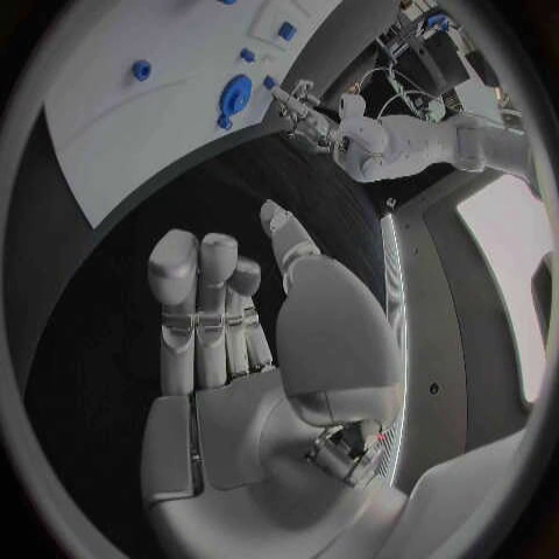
Q: Figure out whether pixel (x=408, y=203) or pixel (x=209, y=114) is nearer the camera.
A: pixel (x=209, y=114)
Q: How far apart, point to point, are pixel (x=164, y=134) and pixel (x=209, y=114) (metres)?
A: 0.08 m
Q: Pixel (x=386, y=203) or pixel (x=164, y=134): which one is nearer the camera?
A: pixel (x=164, y=134)
Q: What's the camera's distance to pixel (x=390, y=195) (metres)?
A: 2.13 m
Q: Checking: how far is pixel (x=276, y=171) from my camera right now (metres)?
A: 1.05 m
Q: Pixel (x=323, y=179) is how far from the camera (metres)?
A: 1.42 m
Q: what's the real distance pixel (x=323, y=179) to pixel (x=390, y=195)
Give it in metres.
A: 1.72 m
